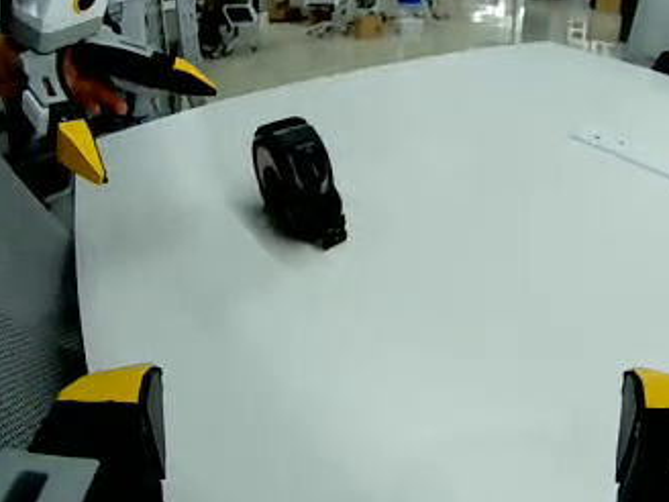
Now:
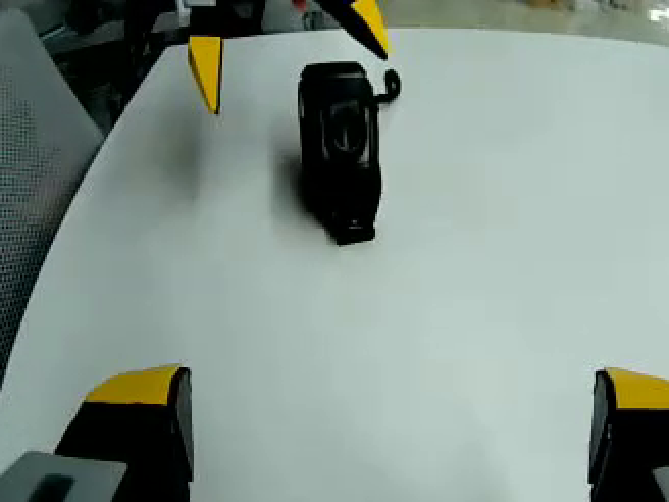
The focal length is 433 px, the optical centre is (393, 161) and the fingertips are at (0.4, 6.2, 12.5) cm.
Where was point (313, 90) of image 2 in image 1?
[273, 143]
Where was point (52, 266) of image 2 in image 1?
[94, 339]
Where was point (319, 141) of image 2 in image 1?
[292, 178]
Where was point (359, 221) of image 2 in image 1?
[335, 228]
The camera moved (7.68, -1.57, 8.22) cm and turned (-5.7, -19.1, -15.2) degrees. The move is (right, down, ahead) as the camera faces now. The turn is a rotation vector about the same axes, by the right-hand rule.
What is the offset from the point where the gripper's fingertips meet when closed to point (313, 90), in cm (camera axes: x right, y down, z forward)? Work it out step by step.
Same point in image 1: (273, 143)
Lens distortion: small
Corrected for the turn = (273, 143) rotated by (5.7, 19.1, 15.2) degrees = (433, 90)
Disparity in x = 433 - 313 = 120 px
Pixels from centre = 433 - 393 = 40 px
Depth = (focal length * move right - pixels from centre * move ahead) / disparity = (433 * 7.68 - 40 * 8.22) / 120 = (3325.44 - 328.8) / 120 = 2996.64 / 120 = 25.0 cm
Right of the camera ~ -4.8 cm
Down from the camera ~ -4.2 cm
From the fingertips = (right, down, depth) - fingertips = (-4.8, -4.2, 25.0) - (0.4, 6.2, 12.5) = (-5.2, -10.4, 12.5) cm
Between the fingers? no
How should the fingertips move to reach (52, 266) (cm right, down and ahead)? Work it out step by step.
Same point in image 1: (94, 339)
Lens distortion: too large to triangulate
Estimated depth ~ 20.1 cm
Right of the camera ~ -21.2 cm
Down from the camera ~ 6.5 cm
From the fingertips = (right, down, depth) - fingertips = (-21.2, 6.5, 20.1) - (0.4, 6.2, 12.5) = (-21.6, 0.3, 7.6) cm
Between the fingers? no
